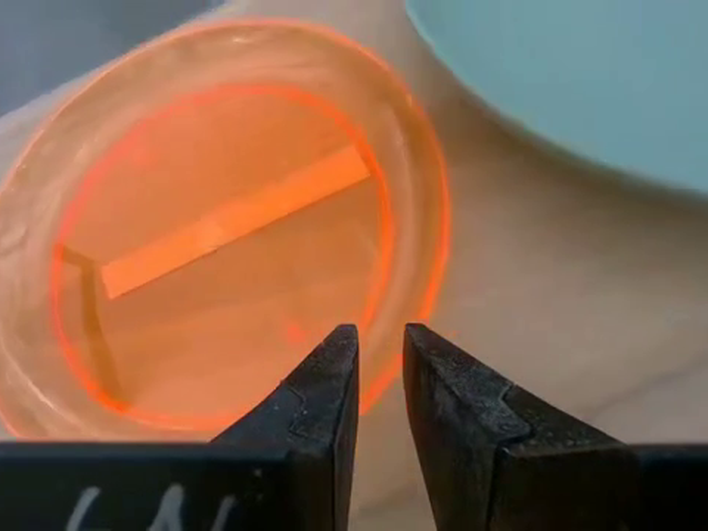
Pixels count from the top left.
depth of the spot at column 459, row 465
roughly 2.8 inches
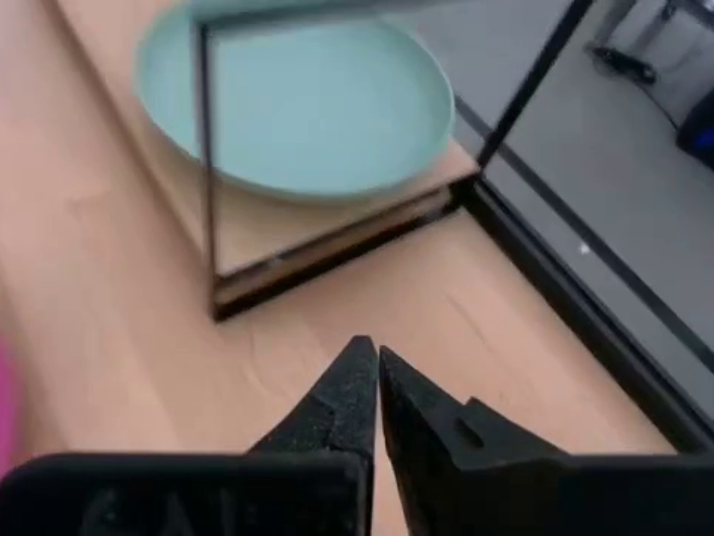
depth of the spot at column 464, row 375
roughly 11.6 inches
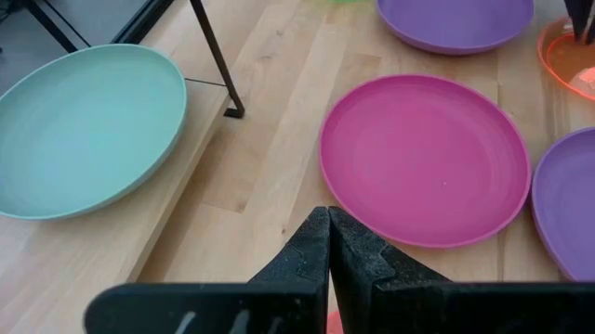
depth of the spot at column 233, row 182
roughly 12.3 inches
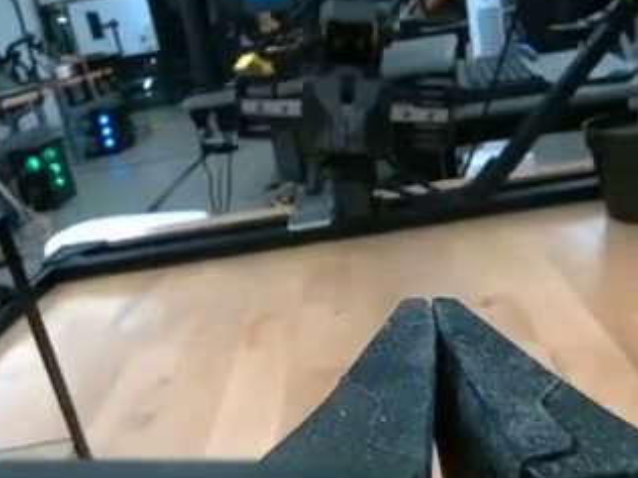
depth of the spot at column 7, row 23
roughly 195.7 inches
